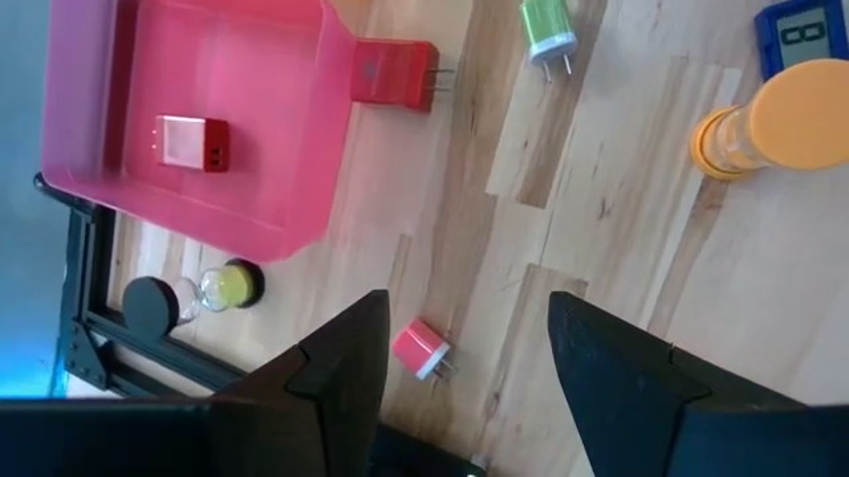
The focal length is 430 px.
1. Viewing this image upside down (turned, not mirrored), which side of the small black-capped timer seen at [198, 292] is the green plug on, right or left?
Left.
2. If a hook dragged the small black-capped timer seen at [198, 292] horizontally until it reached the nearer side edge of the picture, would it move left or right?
Left.
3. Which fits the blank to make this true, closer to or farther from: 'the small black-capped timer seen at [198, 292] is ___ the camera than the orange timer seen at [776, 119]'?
Farther from.
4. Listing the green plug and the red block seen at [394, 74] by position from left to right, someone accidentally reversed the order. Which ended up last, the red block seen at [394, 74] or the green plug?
The red block.
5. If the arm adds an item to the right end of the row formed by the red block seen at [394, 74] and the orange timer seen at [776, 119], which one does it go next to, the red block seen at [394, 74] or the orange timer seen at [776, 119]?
The orange timer.
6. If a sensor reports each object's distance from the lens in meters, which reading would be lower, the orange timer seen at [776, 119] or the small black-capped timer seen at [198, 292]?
The orange timer.
